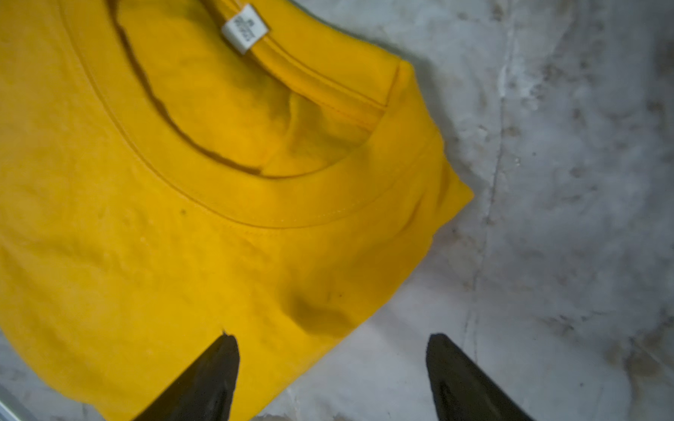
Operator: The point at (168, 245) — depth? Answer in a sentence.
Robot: It's 0.120 m away.
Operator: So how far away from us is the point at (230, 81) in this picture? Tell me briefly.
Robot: Approximately 0.102 m.
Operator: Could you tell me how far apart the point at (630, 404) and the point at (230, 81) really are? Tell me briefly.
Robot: ~0.225 m
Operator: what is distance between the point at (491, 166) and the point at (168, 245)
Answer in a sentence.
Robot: I'd say 0.150 m.
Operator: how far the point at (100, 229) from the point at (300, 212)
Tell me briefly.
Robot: Straight line: 0.103 m.
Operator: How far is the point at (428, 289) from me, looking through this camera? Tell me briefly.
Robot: Depth: 0.125 m.
